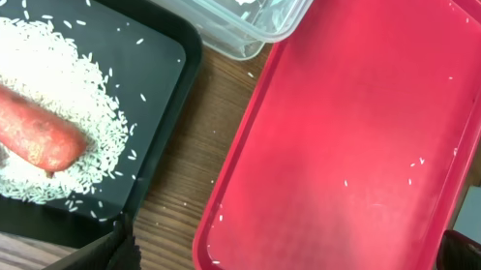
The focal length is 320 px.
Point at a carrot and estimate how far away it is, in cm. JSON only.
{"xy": [26, 130], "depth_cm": 21.2}
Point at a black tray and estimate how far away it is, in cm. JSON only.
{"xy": [162, 57], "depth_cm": 26.9}
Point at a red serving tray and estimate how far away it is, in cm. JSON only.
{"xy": [366, 154], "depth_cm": 35.8}
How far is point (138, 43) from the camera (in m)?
0.262
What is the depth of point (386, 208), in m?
0.377
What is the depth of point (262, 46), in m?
0.295
